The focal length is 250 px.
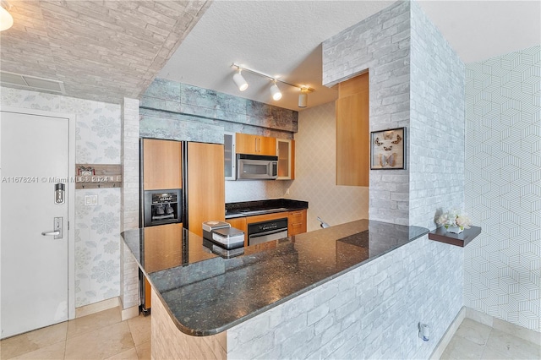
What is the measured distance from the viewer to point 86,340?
2.30 metres

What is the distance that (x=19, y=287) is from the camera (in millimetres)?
2379

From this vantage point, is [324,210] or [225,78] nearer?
[225,78]

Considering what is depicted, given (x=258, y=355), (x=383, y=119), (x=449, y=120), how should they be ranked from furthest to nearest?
(x=449, y=120)
(x=383, y=119)
(x=258, y=355)

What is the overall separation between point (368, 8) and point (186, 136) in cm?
247

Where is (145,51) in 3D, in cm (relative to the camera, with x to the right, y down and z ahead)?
(-85, -88, 169)

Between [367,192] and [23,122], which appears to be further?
[367,192]

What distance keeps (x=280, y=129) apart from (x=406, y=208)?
2855mm

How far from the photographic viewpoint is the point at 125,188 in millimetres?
2678

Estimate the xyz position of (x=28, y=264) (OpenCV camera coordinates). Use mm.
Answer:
(-2374, 833, 2424)

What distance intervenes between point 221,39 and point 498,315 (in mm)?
3718

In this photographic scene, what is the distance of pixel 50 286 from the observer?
253cm

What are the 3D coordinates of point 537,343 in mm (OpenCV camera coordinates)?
(2410, 1478, 2234)

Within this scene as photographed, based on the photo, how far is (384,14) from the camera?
180 centimetres

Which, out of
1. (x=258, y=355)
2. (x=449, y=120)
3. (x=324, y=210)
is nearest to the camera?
(x=258, y=355)

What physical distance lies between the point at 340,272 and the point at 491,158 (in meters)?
2.46

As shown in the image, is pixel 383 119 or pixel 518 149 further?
pixel 518 149

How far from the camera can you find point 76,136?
263 cm

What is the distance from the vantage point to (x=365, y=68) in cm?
195

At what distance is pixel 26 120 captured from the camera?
239 cm

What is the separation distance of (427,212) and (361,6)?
63.2 inches

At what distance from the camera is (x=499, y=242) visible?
2459mm

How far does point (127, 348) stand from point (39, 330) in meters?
1.04
